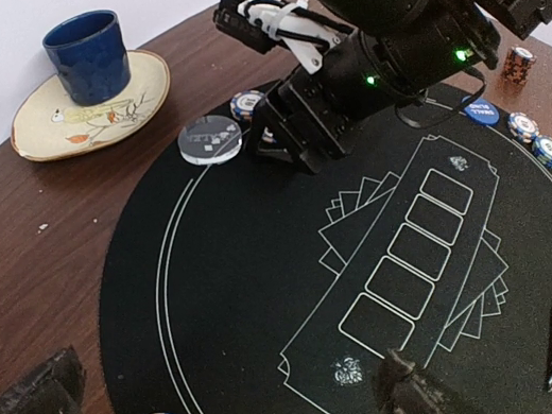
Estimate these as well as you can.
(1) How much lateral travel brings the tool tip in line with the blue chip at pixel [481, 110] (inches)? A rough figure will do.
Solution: right 11
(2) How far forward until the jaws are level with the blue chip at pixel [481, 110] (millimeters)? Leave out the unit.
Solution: 271
